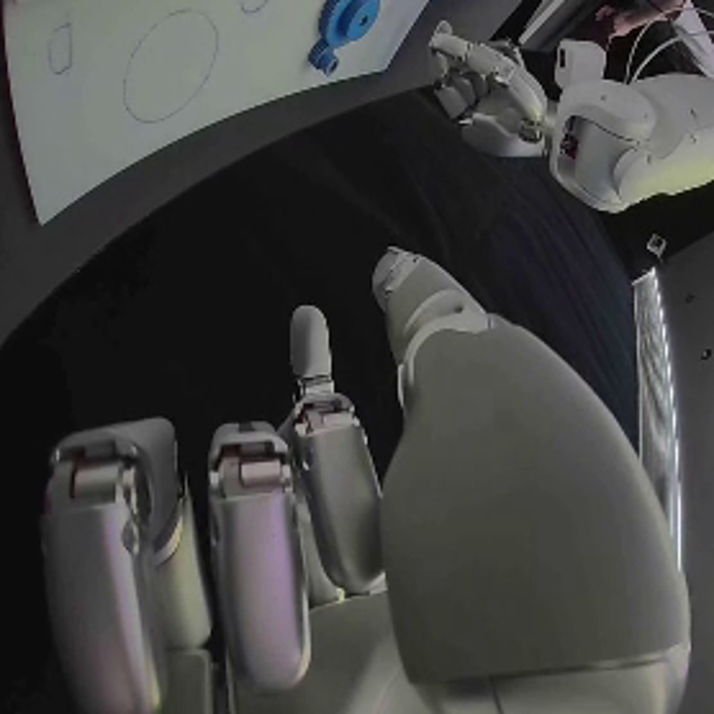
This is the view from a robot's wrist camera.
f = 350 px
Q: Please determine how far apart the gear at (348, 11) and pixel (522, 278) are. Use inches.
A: 39.9
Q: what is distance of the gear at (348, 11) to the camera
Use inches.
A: 9.1
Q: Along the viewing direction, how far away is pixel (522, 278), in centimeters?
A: 107.2
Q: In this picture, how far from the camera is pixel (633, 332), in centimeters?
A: 188.6
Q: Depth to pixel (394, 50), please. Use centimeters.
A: 36.9
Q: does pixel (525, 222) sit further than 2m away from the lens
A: no
